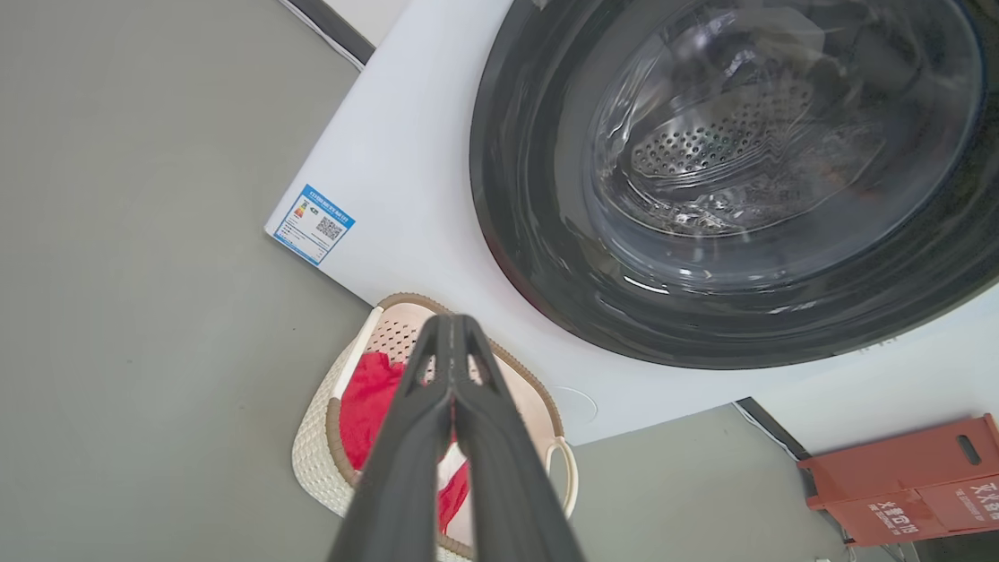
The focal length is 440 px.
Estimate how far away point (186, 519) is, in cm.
37.9
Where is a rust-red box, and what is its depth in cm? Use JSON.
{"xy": [915, 481], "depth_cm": 103.0}
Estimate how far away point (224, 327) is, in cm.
48.2
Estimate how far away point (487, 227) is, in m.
0.46
